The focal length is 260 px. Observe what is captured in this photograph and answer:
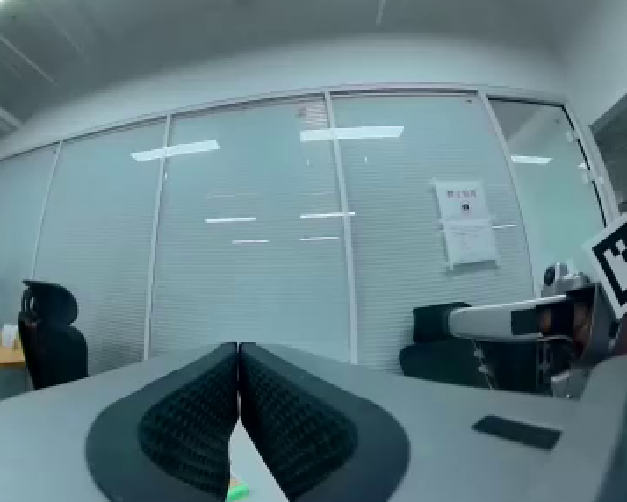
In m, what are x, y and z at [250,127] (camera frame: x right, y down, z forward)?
(-0.399, -0.840, 1.641)

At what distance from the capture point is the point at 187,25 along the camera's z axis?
182.5 centimetres

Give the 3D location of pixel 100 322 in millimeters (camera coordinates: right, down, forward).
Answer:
(-1324, 512, 1346)

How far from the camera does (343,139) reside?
1.660 meters

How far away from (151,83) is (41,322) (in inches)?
80.80

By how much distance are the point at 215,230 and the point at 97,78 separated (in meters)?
2.185

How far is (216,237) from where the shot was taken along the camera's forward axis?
149.1 centimetres

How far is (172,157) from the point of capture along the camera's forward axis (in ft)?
5.150

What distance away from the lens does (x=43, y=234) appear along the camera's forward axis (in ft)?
4.652

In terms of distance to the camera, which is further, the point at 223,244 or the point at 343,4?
the point at 343,4

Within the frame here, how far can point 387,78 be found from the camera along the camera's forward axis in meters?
1.761

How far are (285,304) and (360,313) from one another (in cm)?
41.0

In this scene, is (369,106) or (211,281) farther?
(369,106)

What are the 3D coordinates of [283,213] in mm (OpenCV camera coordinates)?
(-169, -220, 1544)

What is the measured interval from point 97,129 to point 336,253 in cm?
215.1

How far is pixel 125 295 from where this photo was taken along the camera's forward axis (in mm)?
1388

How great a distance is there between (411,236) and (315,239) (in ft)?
1.845

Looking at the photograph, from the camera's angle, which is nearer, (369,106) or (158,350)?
(158,350)

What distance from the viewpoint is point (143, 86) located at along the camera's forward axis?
5.527ft

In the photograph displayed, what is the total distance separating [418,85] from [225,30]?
1.713 metres

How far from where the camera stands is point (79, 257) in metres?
1.411
